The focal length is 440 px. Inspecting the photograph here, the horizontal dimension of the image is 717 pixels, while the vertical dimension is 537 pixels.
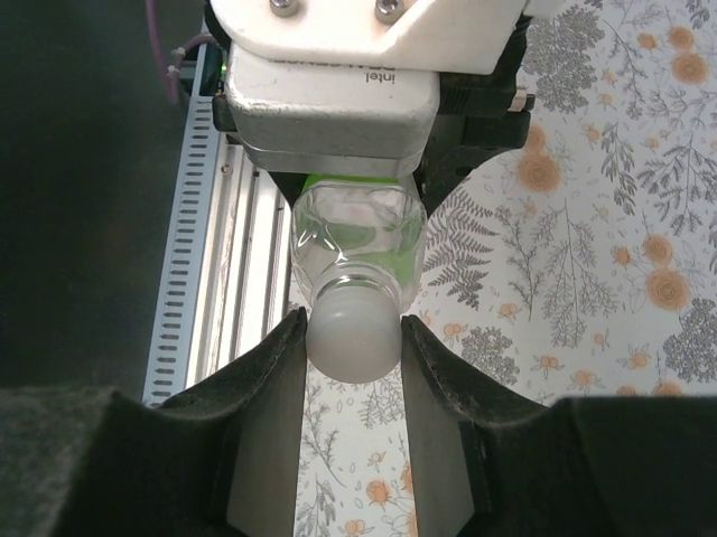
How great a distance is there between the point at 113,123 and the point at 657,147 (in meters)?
0.603

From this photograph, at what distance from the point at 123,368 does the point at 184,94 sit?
0.309 meters

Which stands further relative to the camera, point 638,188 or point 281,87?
point 638,188

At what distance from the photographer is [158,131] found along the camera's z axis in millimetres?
492

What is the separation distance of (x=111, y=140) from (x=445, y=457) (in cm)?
54.1

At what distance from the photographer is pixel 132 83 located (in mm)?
507

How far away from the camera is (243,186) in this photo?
475mm

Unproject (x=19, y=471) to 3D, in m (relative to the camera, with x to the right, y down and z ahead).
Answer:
(-0.024, 0.015, 0.031)

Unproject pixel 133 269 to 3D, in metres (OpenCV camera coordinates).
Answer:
(-0.236, 0.002, 0.456)

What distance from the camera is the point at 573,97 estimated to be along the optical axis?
0.489 metres

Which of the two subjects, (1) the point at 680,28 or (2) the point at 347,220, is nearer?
(2) the point at 347,220

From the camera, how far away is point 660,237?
0.450 meters

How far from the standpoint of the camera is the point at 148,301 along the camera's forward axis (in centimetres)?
44.8

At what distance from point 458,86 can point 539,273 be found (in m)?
0.396

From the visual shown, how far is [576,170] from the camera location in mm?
469

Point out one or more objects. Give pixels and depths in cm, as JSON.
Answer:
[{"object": "white bottle cap", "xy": [353, 332], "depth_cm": 13.6}]

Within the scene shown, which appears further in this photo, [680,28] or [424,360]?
[680,28]

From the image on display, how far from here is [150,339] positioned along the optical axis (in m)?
0.439
